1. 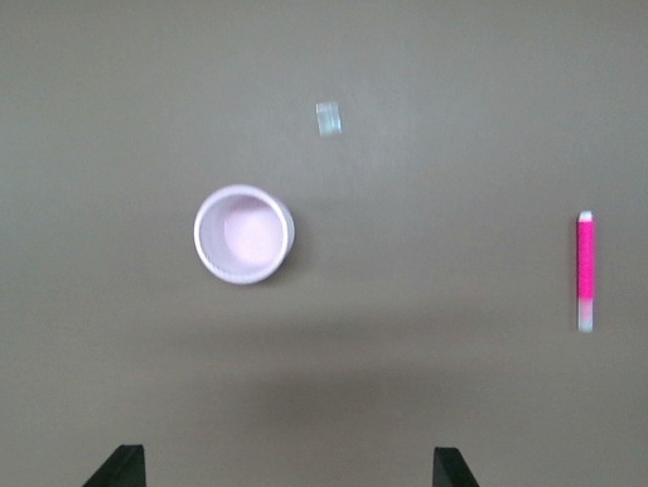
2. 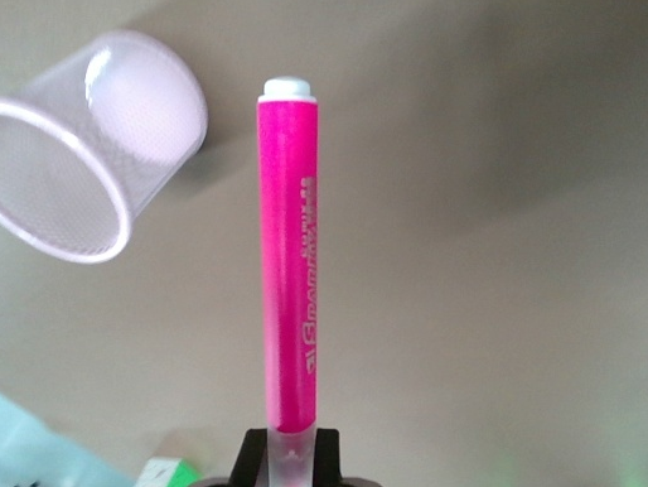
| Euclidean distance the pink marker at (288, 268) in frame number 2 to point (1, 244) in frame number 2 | 41.8 cm |
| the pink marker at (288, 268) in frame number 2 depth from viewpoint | 12.3 cm |
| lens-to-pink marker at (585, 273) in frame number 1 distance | 53.7 cm |
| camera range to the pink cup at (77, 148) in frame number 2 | 20.4 cm |
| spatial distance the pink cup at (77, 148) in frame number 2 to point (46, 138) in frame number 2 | 8.4 cm |
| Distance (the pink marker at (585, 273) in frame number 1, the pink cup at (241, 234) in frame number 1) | 38.4 cm |
